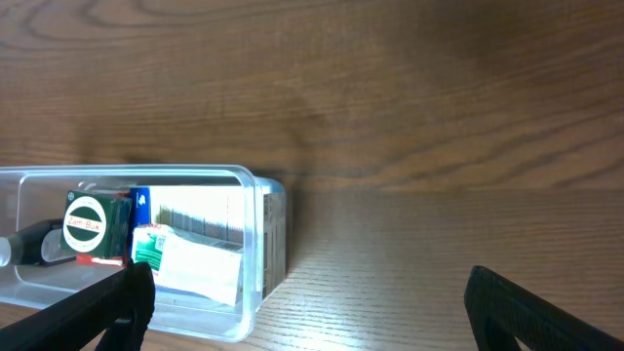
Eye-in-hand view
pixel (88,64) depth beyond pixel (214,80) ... 2.3 inches
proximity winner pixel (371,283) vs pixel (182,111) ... pixel (371,283)
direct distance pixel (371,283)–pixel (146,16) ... 16.1 inches
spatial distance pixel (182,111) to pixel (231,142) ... 3.0 inches
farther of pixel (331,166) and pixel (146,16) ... pixel (146,16)
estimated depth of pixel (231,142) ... 13.7 inches
